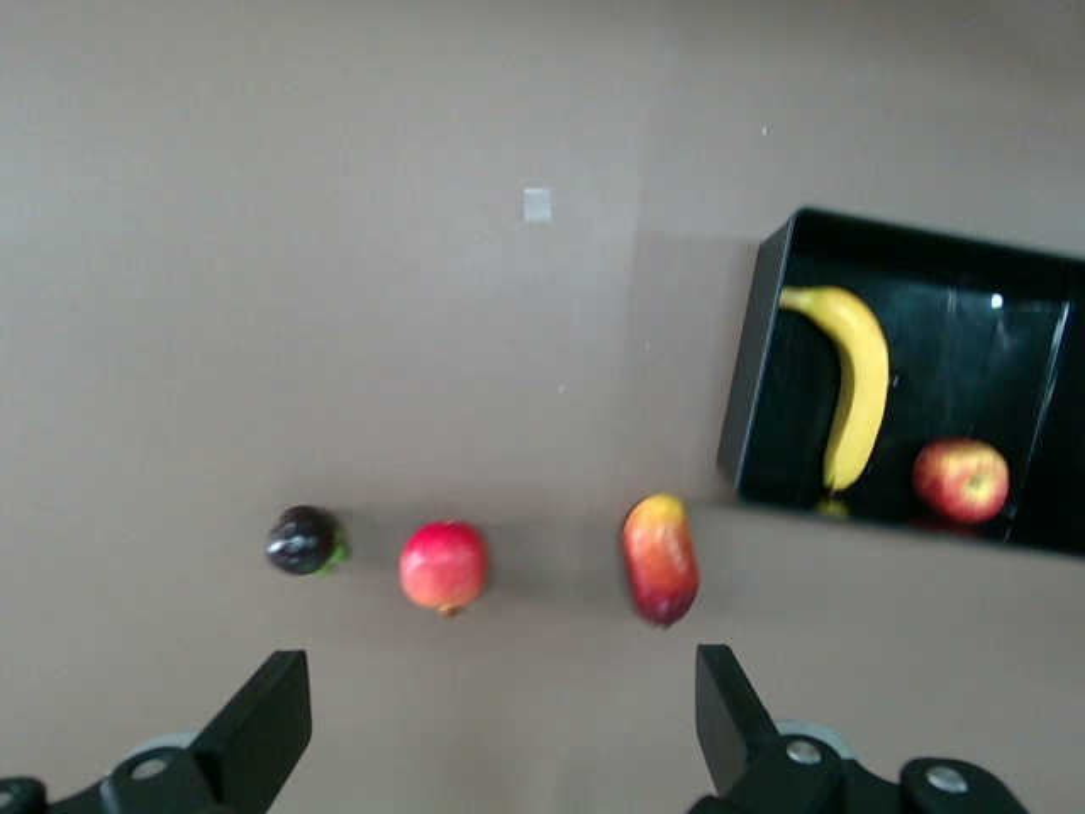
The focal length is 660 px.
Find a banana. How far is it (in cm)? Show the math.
Position in the image: (834, 309)
Edges: (824, 286), (867, 462)
Size in the image = sqrt((867 - 824)^2 + (462 - 286)^2) = 181 px
True size: about 16.4 cm
Distance = focal length * true size / size in the image = 660 * 16.4 / 181 = 59.8 cm
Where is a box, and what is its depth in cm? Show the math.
Position in the image: (980, 321)
Edges: (898, 522), (944, 234)
Size in the image = sqrt((944 - 898)^2 + (522 - 234)^2) = 292 px
True size: about 26.1 cm
Distance = focal length * true size / size in the image = 660 * 26.1 / 292 = 59.0 cm
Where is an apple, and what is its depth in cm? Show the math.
Position in the image: (958, 473)
Edges: (961, 438), (961, 521)
Size in the image = 521 - 438 = 83 px
True size: about 7.5 cm
Distance = focal length * true size / size in the image = 660 * 7.5 / 83 = 59.6 cm
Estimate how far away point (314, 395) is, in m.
0.61
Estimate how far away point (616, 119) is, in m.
0.59
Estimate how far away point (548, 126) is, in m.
0.59
